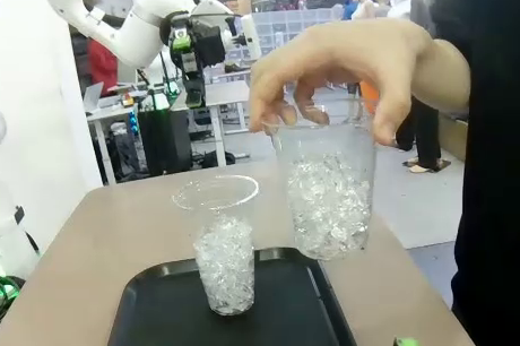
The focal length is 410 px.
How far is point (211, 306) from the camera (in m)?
0.47
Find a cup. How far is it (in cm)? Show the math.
Location: (218, 199)
Edges: (215, 175), (215, 311)
Size in pixels = 311 - 175 = 136 px
Actual size: about 15.4 cm
Distance = focal length * actual size / size in pixels = 410 * 15.4 / 136 = 46.4 cm
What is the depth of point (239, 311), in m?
0.46
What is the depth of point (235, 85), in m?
3.25
